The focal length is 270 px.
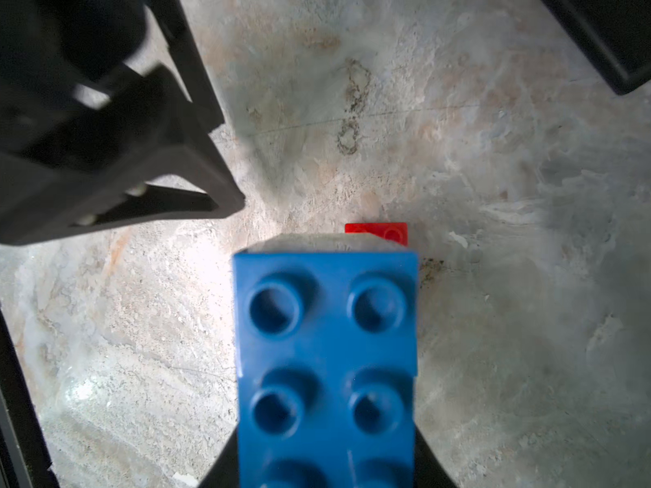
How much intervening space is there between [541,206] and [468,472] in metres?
0.13

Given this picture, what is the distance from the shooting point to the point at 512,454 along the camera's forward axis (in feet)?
0.46

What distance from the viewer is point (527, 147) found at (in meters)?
0.15

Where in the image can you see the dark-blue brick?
(327,359)

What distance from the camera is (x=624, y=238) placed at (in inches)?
5.50

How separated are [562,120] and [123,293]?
0.27 meters

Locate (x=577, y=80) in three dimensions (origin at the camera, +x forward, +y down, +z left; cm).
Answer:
(14.6, -8.1, -13.3)

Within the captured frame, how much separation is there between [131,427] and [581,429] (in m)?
0.25

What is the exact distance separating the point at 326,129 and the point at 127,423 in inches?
8.16

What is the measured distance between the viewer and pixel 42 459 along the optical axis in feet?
0.58

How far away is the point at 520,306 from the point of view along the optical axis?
144 mm

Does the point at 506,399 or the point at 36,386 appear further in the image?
the point at 36,386

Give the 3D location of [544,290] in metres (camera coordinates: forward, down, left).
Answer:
(0.143, 0.022, -0.112)

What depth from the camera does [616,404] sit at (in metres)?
0.14

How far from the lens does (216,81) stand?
17.2 centimetres

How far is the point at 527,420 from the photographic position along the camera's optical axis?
0.462ft

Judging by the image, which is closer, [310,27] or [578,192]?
[578,192]
